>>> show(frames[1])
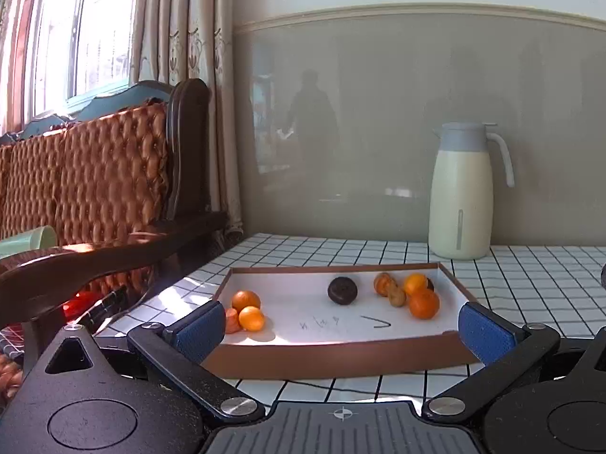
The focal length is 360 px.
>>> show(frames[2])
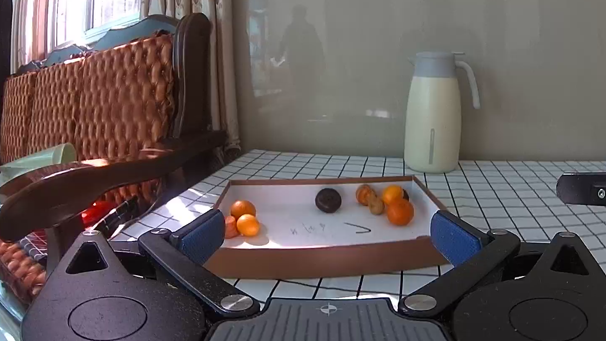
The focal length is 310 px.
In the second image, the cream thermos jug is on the right.
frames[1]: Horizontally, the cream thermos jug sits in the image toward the right.
